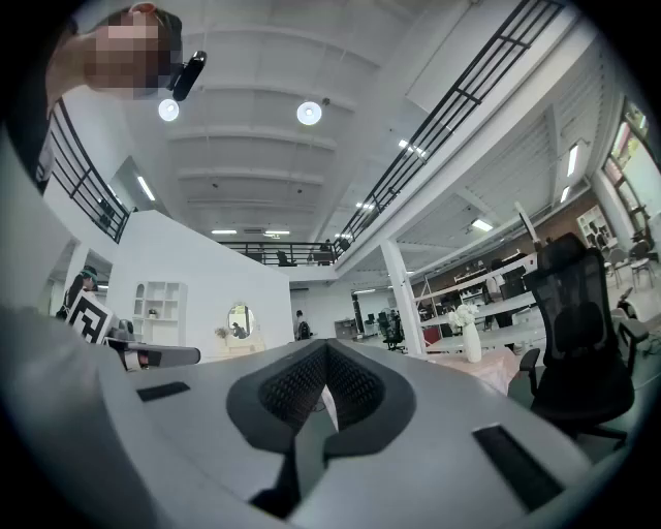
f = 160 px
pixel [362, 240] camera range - 346 cm
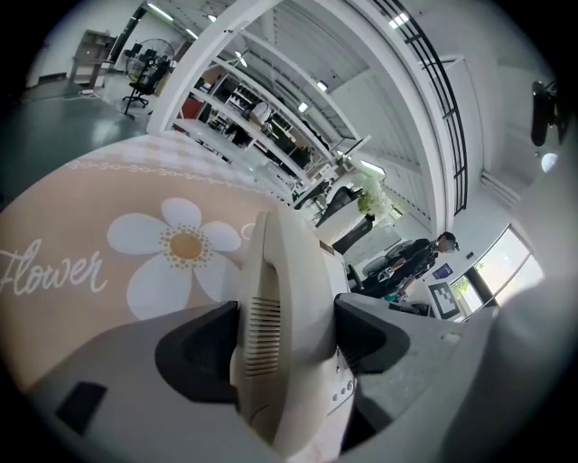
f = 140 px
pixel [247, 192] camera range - 35 cm
